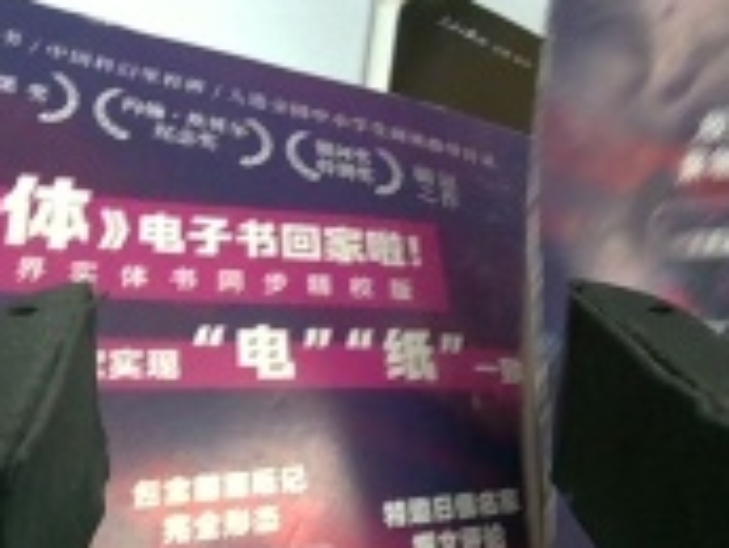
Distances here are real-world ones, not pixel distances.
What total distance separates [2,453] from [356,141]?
162 millimetres

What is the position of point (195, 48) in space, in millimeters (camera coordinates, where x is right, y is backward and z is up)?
(-40, -213, 53)

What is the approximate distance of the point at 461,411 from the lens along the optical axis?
0.629 feet

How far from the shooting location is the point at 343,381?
18.2 cm

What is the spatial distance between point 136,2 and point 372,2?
0.257 feet

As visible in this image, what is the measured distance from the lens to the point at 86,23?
0.660 ft

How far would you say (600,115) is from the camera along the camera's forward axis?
0.556ft

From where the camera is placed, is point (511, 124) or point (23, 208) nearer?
point (23, 208)

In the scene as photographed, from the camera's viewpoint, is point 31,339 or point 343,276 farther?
point 343,276

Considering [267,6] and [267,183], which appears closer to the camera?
[267,183]

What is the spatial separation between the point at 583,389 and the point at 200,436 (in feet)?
0.273

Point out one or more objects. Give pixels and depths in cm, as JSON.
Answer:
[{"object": "flat magazine", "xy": [208, 301], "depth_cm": 17.7}]

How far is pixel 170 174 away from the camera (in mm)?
190

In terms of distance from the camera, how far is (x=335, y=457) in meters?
0.172

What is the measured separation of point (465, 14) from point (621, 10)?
126mm

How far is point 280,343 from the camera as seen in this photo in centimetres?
18.0

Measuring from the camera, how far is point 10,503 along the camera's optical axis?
2.67 inches

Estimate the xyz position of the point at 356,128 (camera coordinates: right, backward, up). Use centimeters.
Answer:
(-0.3, -22.3, 3.5)
